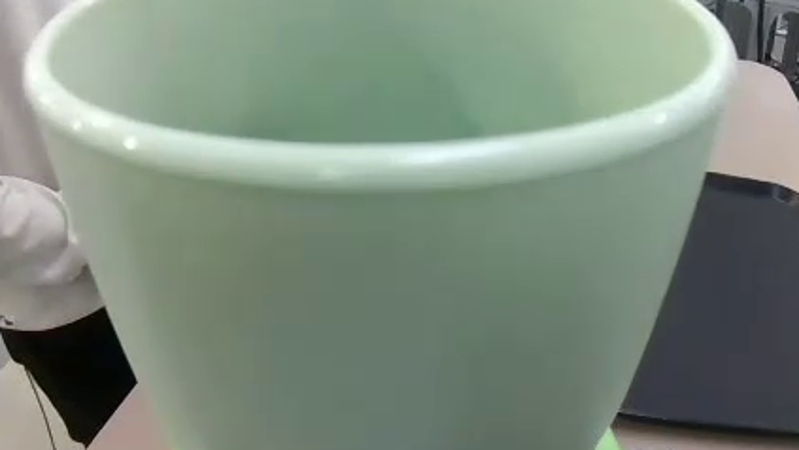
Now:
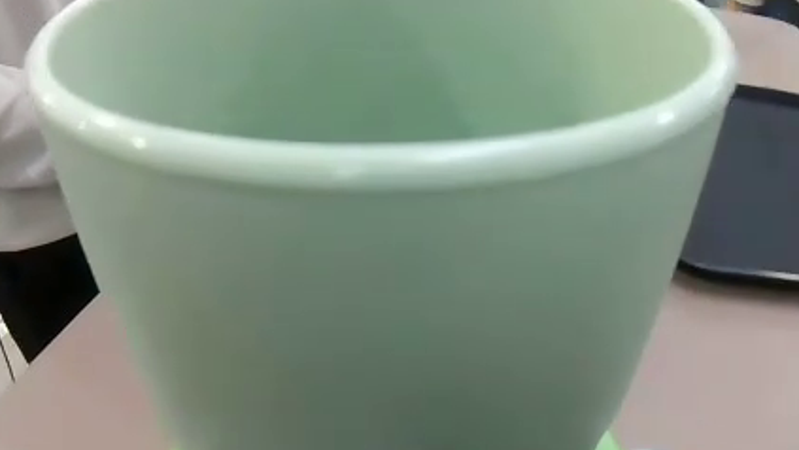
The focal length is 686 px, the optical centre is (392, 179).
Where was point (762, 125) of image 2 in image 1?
[717, 219]
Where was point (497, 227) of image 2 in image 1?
on the gripper
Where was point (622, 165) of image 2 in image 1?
on the gripper
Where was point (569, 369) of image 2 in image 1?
on the gripper
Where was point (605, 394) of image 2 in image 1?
on the gripper
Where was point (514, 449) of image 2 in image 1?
on the gripper
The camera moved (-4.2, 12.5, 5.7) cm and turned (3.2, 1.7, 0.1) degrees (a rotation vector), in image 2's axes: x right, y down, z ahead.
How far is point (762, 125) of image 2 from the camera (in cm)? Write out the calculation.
Match in image 1: (717, 219)
Lens distortion: too large to triangulate
Depth ≈ 57.3 cm
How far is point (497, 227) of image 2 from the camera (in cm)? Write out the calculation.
Match in image 1: it moves with the camera, so can't triangulate
Depth ≈ 5.4 cm
